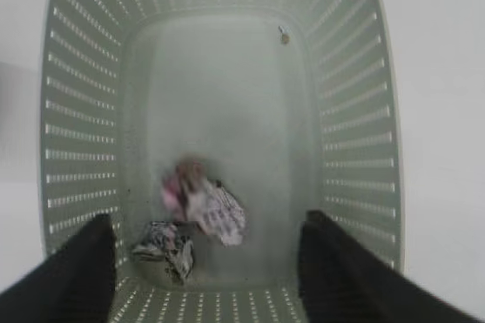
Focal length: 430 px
If the goal is to widen the gap to the darker crumpled scrap at pixel column 165, row 247, should the gripper travel up or down in the image?
up
quick one: does the darker crumpled scrap at pixel column 165, row 247 have to move left or right to line up with the gripper?
right
